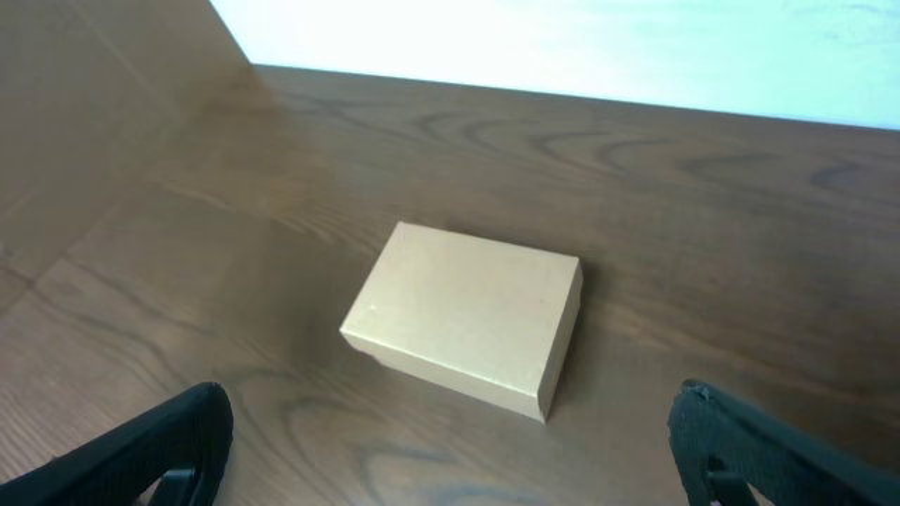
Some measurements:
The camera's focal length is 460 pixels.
1. How far is the box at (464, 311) from the end effector fingertips? [centimeters] No need to be exact. Don't use digits.
Thirty-two centimetres
